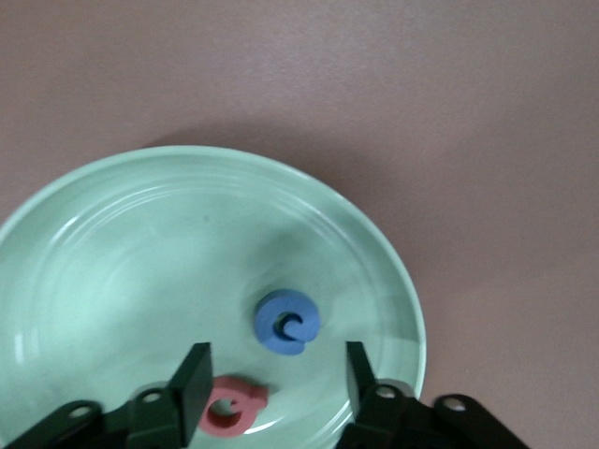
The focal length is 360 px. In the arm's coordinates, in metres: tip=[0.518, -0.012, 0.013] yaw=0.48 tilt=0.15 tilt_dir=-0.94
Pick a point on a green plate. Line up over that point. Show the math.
Green plate: at (112, 281)
Spot straight below the gripper: (278, 343)
Error right in the picture ≈ -0.077 m
Error up in the picture ≈ 0.032 m
Picture right, in the arm's axes = (cos(yaw), sin(yaw)) = (cos(0.48), sin(0.48)) = (0.887, 0.462)
Picture up, in the arm's axes = (-sin(yaw), cos(yaw)) = (-0.462, 0.887)
Move = error right × picture right + error up × picture up = -0.077 × (0.887, 0.462) + 0.032 × (-0.462, 0.887) = (-0.083, -0.007) m
New position = tip + move = (0.518, -0.012) + (-0.083, -0.007) = (0.435, -0.019) m
Distance to move = √((-0.083)² + (-0.007)²) = 0.083 m
Lined up before moving (within 0.02 m)? 0.083 ≥ 0.02, so no
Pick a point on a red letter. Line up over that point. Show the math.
Red letter: at (232, 409)
Spot straight below the gripper: (278, 343)
Error right in the picture ≈ -0.024 m
Error up in the picture ≈ -0.038 m
Picture right, in the arm's axes = (cos(yaw), sin(yaw)) = (cos(0.48), sin(0.48)) = (0.887, 0.462)
Picture up, in the arm's axes = (-sin(yaw), cos(yaw)) = (-0.462, 0.887)
Move = error right × picture right + error up × picture up = -0.024 × (0.887, 0.462) + (-0.038) × (-0.462, 0.887) = (-0.004, -0.045) m
New position = tip + move = (0.518, -0.012) + (-0.004, -0.045) = (0.514, -0.057) m
Distance to move = √((-0.004)² + (-0.045)²) = 0.045 m
Lined up before moving (within 0.02 m)? 0.045 ≥ 0.02, so no
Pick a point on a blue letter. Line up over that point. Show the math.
Blue letter: at (288, 323)
Spot straight below the gripper: (278, 343)
Error right in the picture ≈ 0.006 m
Error up in the picture ≈ 0.011 m
Picture right, in the arm's axes = (cos(yaw), sin(yaw)) = (cos(0.48), sin(0.48)) = (0.887, 0.462)
Picture up, in the arm's axes = (-sin(yaw), cos(yaw)) = (-0.462, 0.887)
Move = error right × picture right + error up × picture up = 0.006 × (0.887, 0.462) + 0.011 × (-0.462, 0.887) = (0.000, 0.013) m
New position = tip + move = (0.518, -0.012) + (0.000, 0.013) = (0.518, 0.001) m
Distance to move = √(0.000² + 0.013²) = 0.013 m
Lined up before moving (within 0.02 m)? 0.013 < 0.02, so yes
